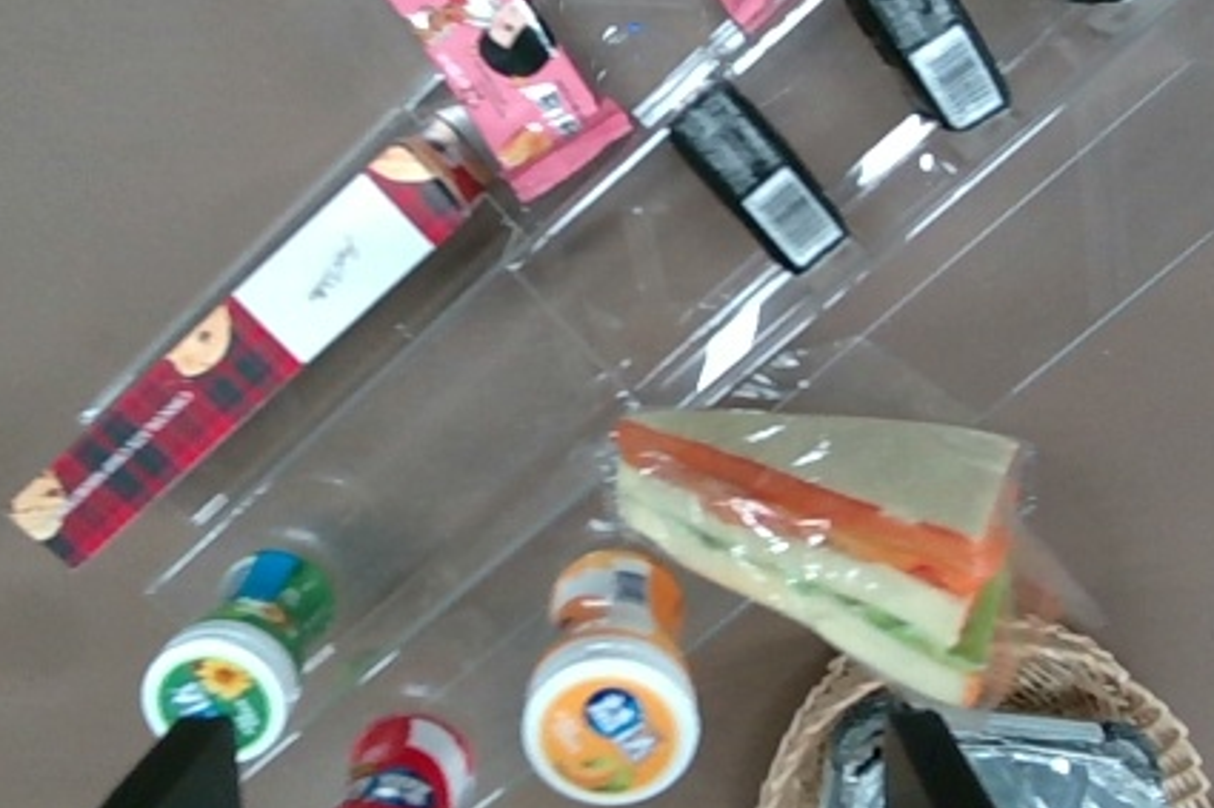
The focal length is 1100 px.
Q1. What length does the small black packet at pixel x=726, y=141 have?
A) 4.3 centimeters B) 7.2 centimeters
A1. B

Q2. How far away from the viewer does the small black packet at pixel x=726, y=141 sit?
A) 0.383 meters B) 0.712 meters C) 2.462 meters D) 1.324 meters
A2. A

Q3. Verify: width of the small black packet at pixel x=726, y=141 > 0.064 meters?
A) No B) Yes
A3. A

